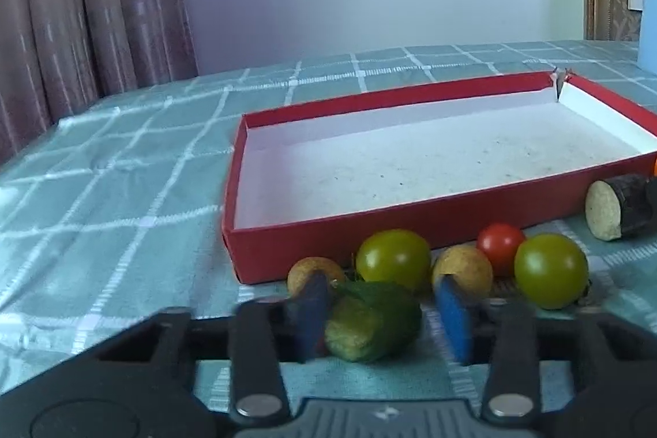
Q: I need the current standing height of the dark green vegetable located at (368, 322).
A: 3.2 cm
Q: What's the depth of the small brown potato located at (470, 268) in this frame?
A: 18.8 cm
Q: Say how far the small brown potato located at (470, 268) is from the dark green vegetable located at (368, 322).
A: 5.7 cm
